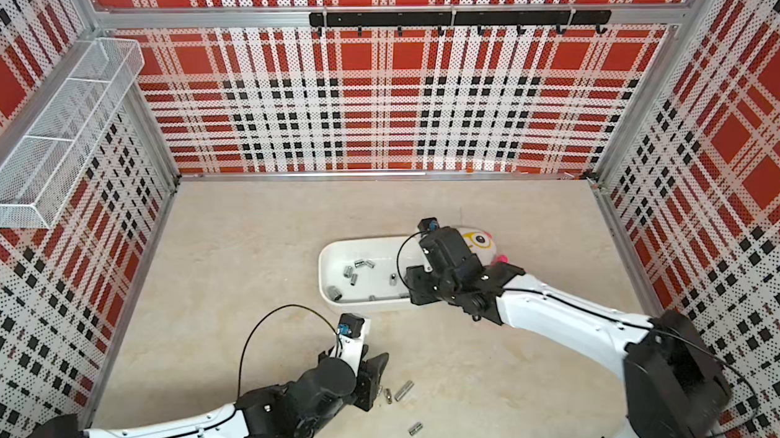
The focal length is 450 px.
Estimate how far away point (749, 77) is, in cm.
79.6
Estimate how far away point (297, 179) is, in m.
1.299
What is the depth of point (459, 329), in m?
0.958
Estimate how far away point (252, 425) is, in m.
0.570
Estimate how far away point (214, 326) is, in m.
0.968
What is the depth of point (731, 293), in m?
0.839
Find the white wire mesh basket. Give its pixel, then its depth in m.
(30, 189), 0.695 m
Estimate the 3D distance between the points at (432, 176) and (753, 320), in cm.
77.6
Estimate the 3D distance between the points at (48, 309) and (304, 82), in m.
0.688
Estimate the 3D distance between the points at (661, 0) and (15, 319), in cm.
131.0
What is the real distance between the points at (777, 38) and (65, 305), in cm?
132.3
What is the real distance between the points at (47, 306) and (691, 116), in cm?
129.4
